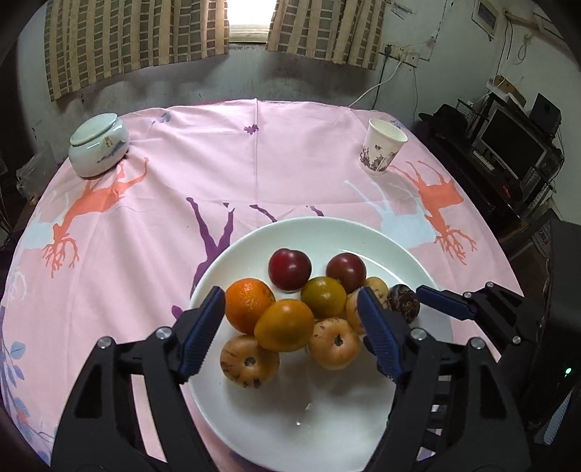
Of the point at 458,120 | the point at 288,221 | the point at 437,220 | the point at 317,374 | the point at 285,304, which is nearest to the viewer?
the point at 285,304

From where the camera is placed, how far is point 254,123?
1.336ft

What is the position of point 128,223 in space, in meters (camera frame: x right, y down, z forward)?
(-0.207, -0.009, 0.230)

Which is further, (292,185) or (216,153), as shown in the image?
(216,153)

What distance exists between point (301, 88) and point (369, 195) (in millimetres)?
818

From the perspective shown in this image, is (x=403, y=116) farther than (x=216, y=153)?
Yes

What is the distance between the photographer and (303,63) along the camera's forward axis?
77.8cm

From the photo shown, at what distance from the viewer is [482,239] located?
0.295 metres

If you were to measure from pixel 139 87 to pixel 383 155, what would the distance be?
1.029 metres

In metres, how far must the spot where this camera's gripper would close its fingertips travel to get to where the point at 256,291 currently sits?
0.045

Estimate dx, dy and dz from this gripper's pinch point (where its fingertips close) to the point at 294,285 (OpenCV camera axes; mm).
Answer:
(4, 14, 64)

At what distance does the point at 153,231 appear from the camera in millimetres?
239

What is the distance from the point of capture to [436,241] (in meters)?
0.281

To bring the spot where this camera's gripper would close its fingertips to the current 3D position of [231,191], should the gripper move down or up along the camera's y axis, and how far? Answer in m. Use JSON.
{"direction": "up", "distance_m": 0.087}

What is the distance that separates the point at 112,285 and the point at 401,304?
1.017ft

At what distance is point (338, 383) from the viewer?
0.163 m

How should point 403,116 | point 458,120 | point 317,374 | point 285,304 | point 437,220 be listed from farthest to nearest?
point 403,116 → point 458,120 → point 437,220 → point 317,374 → point 285,304

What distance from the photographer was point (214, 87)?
2.600ft

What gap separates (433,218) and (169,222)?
1.270 ft

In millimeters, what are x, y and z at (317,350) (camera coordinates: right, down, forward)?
(21, 96, 158)

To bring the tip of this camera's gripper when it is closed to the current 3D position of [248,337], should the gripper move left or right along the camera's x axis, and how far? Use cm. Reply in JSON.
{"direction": "left", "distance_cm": 3.2}

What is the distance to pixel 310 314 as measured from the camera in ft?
0.485

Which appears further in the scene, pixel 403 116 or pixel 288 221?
pixel 403 116

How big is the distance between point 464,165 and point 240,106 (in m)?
0.994

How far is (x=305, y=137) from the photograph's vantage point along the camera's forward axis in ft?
1.330

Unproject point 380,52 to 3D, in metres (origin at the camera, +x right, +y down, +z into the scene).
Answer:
(0.425, -0.840, 0.742)

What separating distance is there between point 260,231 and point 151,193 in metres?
0.188
